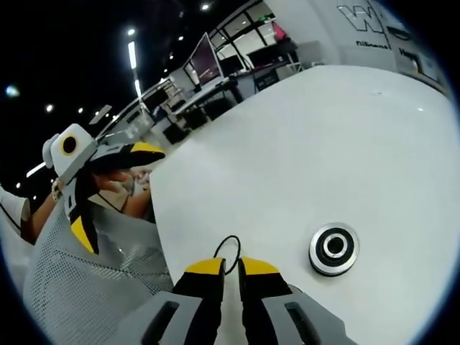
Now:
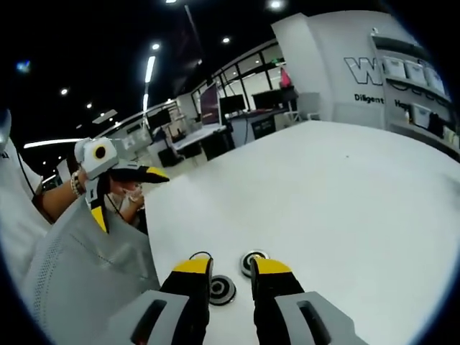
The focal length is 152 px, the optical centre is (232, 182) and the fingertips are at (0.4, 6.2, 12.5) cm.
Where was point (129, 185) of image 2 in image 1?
[114, 175]
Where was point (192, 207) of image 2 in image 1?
[205, 174]
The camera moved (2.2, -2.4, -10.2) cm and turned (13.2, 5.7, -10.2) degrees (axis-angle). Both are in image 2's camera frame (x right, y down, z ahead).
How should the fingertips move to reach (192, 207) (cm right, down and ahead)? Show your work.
In image 1: (205, 174)
Lens distortion: small
Corrected for the turn = (205, 174) rotated by (-13.2, -5.7, 10.2) degrees = (187, 203)
Parallax in x = 187 - 192 = -5 px, too small to triangulate
Estimated depth ≈ 37.2 cm
Right of the camera ≈ -10.0 cm
Down from the camera ≈ 6.3 cm
From the fingertips = (right, down, depth) - fingertips = (-10.0, 6.3, 37.2) - (0.4, 6.2, 12.5) = (-10.4, 0.1, 24.7) cm
Between the fingers? no
